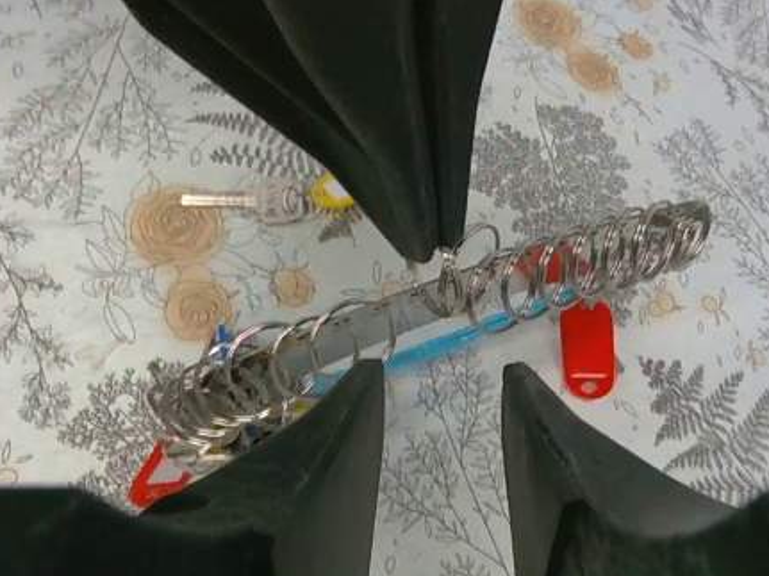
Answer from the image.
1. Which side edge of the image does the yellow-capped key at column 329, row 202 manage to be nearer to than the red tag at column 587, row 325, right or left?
left
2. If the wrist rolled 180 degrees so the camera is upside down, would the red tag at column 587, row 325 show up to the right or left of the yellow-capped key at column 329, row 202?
left
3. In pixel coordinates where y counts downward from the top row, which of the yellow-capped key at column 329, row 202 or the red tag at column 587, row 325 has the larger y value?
the red tag
